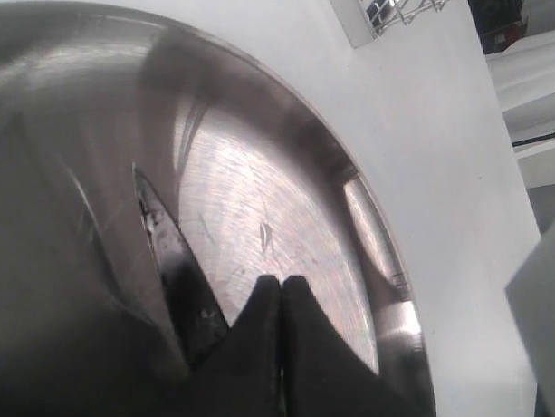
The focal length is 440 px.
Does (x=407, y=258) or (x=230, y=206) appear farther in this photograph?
(x=407, y=258)

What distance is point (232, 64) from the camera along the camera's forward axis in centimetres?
16.3

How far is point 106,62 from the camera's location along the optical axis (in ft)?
0.407

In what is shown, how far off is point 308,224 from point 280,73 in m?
0.068

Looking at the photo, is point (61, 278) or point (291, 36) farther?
point (291, 36)

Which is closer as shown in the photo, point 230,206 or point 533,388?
point 230,206

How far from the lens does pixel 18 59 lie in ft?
0.346

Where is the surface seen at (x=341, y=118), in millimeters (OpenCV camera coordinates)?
(34, -48, 234)

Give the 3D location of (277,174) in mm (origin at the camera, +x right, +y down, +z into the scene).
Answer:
(0, -13, 175)

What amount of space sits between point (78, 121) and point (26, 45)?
2.1cm

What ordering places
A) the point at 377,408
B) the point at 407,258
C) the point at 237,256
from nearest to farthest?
the point at 377,408, the point at 237,256, the point at 407,258

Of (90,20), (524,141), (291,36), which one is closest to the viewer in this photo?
(90,20)

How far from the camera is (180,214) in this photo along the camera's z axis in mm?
134

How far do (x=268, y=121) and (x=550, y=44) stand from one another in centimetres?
206.8

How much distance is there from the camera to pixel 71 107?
0.114 metres

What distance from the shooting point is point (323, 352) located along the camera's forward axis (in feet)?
0.266

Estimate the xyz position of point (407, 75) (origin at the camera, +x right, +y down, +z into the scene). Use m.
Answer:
(0.097, -0.099, 0.331)

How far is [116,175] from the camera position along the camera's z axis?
12.0cm

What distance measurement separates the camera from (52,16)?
0.375 ft

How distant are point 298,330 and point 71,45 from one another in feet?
0.305

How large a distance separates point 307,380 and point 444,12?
1.610 ft

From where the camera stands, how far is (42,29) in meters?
0.111

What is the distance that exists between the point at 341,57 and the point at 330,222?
106 mm
